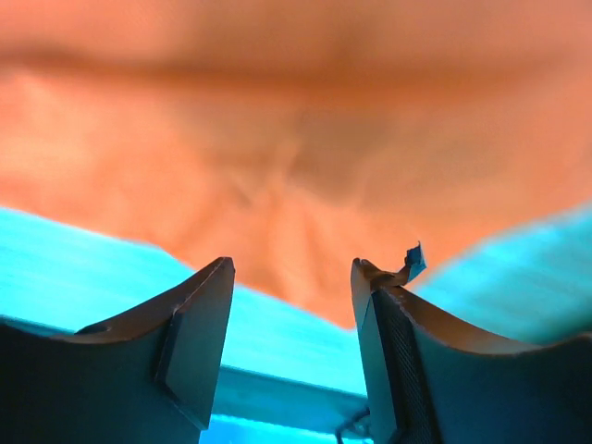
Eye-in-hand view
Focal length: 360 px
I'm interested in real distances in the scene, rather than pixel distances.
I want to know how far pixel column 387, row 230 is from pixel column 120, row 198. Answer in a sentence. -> The vector from pixel column 387, row 230 to pixel column 120, row 198 has a length of 0.137 m.
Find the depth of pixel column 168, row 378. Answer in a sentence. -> The z-distance from the camera to pixel column 168, row 378 is 0.076 m.
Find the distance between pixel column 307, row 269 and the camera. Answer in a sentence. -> The camera is separated from pixel column 307, row 269 by 0.214 m.
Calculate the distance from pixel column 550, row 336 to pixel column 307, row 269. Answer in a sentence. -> The Euclidean distance from pixel column 550, row 336 to pixel column 307, row 269 measures 0.186 m.
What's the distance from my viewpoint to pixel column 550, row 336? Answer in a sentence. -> Pixel column 550, row 336 is at a depth of 0.254 m.
